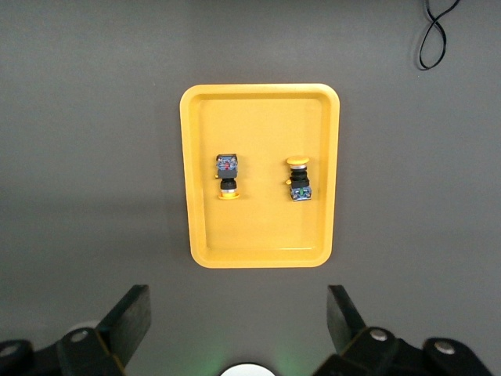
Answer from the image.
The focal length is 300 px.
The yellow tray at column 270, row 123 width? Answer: The yellow tray at column 270, row 123: about 26.3 centimeters.
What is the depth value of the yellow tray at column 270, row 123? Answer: 53.1 centimeters from the camera.
